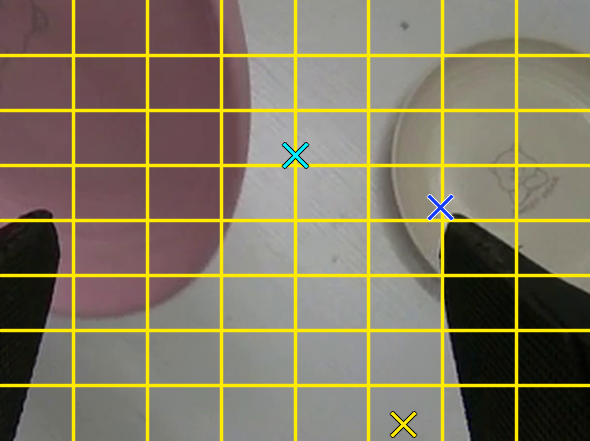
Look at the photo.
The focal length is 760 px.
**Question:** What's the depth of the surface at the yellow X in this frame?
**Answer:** 51 cm

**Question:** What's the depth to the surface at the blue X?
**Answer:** 53 cm

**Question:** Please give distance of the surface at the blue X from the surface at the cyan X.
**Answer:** 11 cm

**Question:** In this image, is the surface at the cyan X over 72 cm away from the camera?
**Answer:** No

